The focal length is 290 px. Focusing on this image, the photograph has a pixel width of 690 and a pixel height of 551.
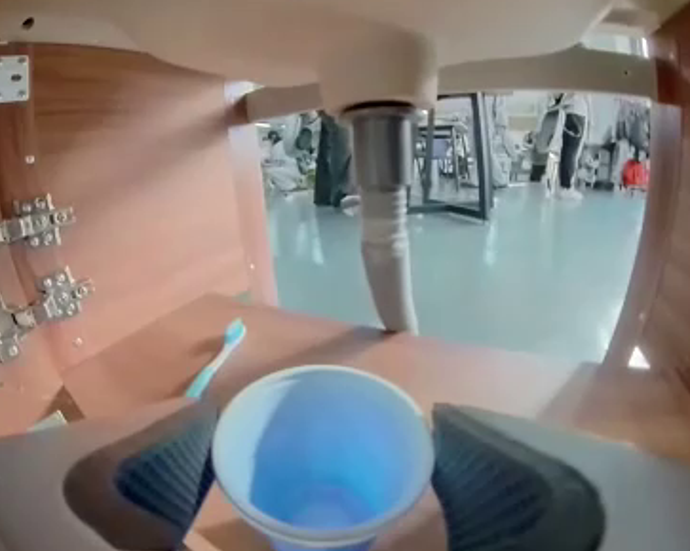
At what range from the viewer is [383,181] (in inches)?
6.64

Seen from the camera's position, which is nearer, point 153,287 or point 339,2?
point 339,2

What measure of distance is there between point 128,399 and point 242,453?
0.169 metres

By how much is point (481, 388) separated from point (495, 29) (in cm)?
23.5

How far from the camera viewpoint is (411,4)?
101mm

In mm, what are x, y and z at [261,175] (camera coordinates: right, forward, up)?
(-139, 449, 167)

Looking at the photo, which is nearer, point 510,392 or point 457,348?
point 510,392

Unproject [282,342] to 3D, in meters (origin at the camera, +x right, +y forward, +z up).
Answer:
(-0.059, 0.266, -0.065)

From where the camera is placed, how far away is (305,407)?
0.110 metres

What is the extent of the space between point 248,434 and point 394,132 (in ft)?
0.562

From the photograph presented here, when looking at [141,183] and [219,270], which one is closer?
[141,183]

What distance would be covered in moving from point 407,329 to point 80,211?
1.130 ft

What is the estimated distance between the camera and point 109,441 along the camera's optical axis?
0.059 meters

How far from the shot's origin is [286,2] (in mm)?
100

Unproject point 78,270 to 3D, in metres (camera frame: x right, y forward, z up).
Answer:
(-0.264, 0.220, 0.003)

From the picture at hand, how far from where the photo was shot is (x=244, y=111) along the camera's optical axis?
1.285 ft

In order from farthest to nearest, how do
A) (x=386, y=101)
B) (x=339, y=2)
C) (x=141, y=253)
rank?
(x=141, y=253), (x=386, y=101), (x=339, y=2)

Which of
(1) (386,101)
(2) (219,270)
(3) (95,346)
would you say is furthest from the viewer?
(2) (219,270)

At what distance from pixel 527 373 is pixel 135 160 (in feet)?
1.431

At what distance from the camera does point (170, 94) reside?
0.917 ft

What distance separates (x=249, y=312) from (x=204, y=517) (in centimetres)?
22.2

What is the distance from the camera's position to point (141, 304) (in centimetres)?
29.1

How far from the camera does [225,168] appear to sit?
0.381 meters
